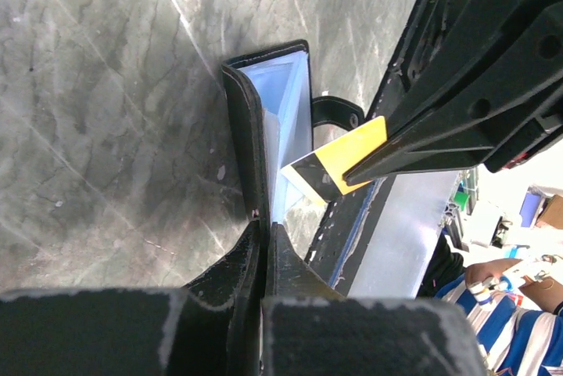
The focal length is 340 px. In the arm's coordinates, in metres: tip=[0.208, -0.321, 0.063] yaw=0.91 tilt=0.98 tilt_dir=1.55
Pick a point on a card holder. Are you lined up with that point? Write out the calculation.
Card holder: at (257, 115)
Spot straight below the gripper: (194, 198)
Offset right in the picture ≈ 0.003 m
Offset up in the picture ≈ 0.049 m
Picture right, in the arm's axes = (cos(yaw), sin(yaw)) = (cos(0.91), sin(0.91)) = (0.614, 0.790)
Picture up, in the arm's axes = (-sin(yaw), cos(yaw)) = (-0.790, 0.614)
Move = offset right · picture right + offset up · picture up = 0.003 · (0.614, 0.790) + 0.049 · (-0.790, 0.614) = (-0.037, 0.032) m
Target = tip + move = (0.208, -0.321) + (-0.037, 0.032) = (0.171, -0.289) m
Length of the move = √((-0.037)² + 0.032²) = 0.049 m
Lined up (within 0.02 m)? 0.049 ≥ 0.02, so no
